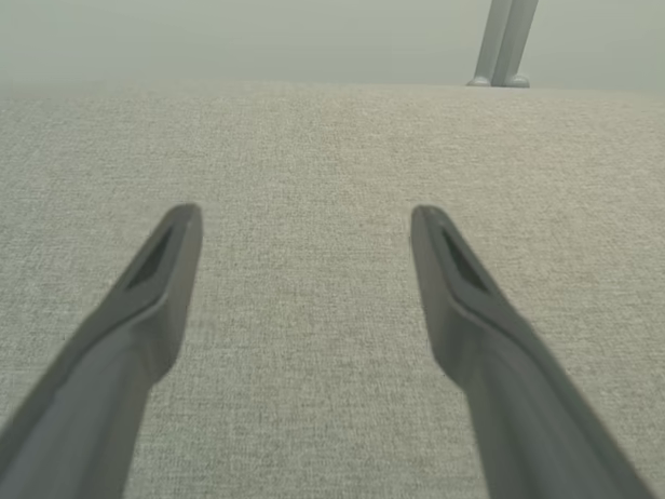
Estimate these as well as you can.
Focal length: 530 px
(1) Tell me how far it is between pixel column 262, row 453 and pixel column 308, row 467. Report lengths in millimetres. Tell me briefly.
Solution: Estimated: 16 mm.
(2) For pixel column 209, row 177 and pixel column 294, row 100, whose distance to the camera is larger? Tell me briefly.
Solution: Pixel column 294, row 100, I'd say.
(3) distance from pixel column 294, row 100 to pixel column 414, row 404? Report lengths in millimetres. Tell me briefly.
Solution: They're about 248 mm apart.
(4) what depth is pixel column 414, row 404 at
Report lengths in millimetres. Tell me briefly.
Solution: 202 mm, roughly.
